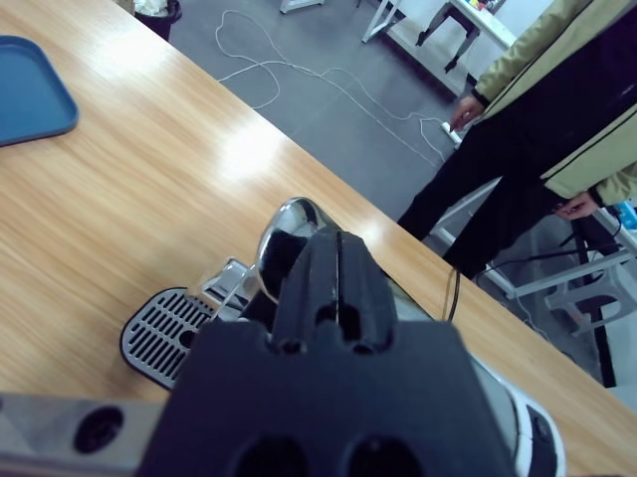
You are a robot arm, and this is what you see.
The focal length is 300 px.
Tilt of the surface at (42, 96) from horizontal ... 1°
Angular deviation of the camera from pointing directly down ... 41°
